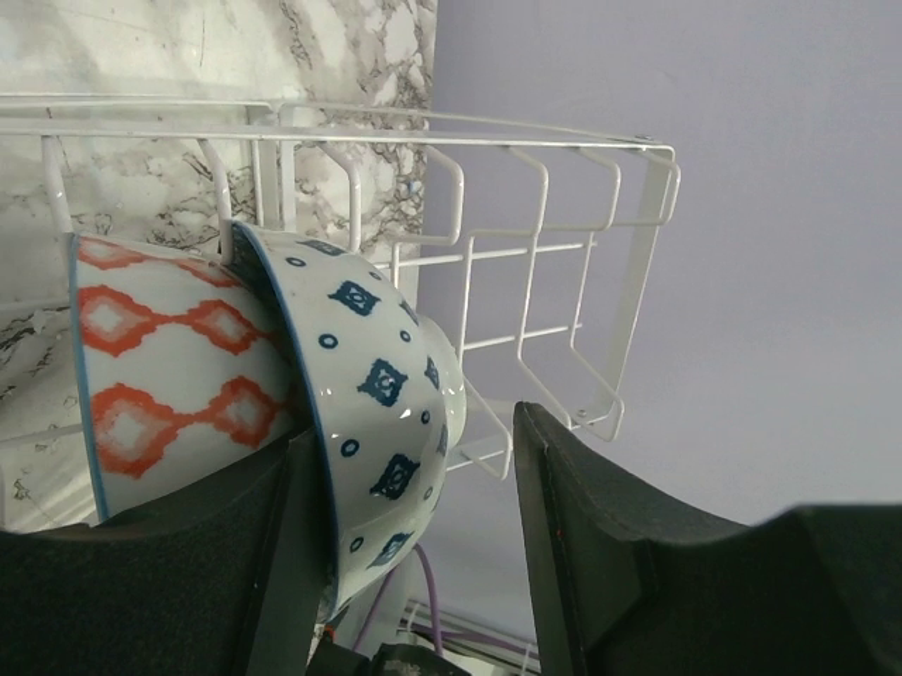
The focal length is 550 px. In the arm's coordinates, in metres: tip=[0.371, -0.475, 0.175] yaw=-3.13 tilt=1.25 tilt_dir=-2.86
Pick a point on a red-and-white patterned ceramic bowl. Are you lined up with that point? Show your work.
Red-and-white patterned ceramic bowl: pixel (186, 380)
Going straight down, the gripper lands at: (13, 315)
Gap right in the picture ≈ -0.039 m, after correcting for the viewing angle (in raw pixels, the point is right of the landing spot)
Gap up in the picture ≈ 0.030 m, after correcting for the viewing angle (in raw pixels, the point is below the landing spot)
Picture right, in the arm's axes = (cos(yaw), sin(yaw)) = (cos(-3.13), sin(-3.13)) = (-1.000, -0.012)
Picture up, in the arm's axes = (-sin(yaw), cos(yaw)) = (0.012, -1.000)
Move = gap right * picture right + gap up * picture up = -0.039 * (-1.000, -0.012) + 0.030 * (0.012, -1.000) = (0.039, -0.030) m
Goal = tip + move = (0.371, -0.475) + (0.039, -0.030) = (0.410, -0.505) m
Length of the move = sqrt(0.039^2 + (-0.030)^2) = 0.049 m
Lined up (within 0.02 m)? 0.049 >= 0.02, so no
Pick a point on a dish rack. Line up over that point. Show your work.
Dish rack: pixel (268, 130)
Going straight down, the gripper lands at: (13, 315)
Gap right in the picture ≈ 0.044 m
Gap up in the picture ≈ 0.057 m
Picture right, in the arm's axes = (cos(yaw), sin(yaw)) = (cos(-3.13), sin(-3.13)) = (-1.000, -0.012)
Picture up, in the arm's axes = (-sin(yaw), cos(yaw)) = (0.012, -1.000)
Move = gap right * picture right + gap up * picture up = 0.044 * (-1.000, -0.012) + 0.057 * (0.012, -1.000) = (-0.043, -0.058) m
Goal = tip + move = (0.371, -0.475) + (-0.043, -0.058) = (0.328, -0.533) m
Length of the move = sqrt((-0.043)^2 + (-0.058)^2) = 0.072 m
Lined up already (within 0.02 m)? 0.072 >= 0.02, so no
